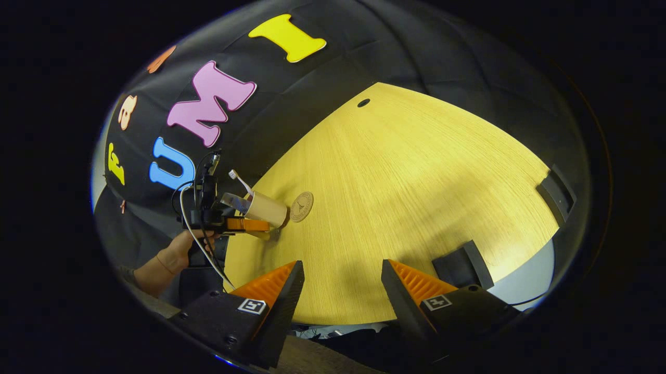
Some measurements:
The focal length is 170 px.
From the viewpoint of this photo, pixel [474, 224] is 13.9 cm away.
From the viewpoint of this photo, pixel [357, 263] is 22.7 cm away.
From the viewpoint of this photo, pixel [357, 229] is 26.4 cm away.
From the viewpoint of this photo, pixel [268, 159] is 76.5 cm away.
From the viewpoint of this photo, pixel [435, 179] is 20.7 cm away.
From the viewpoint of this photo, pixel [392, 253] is 19.8 cm away.
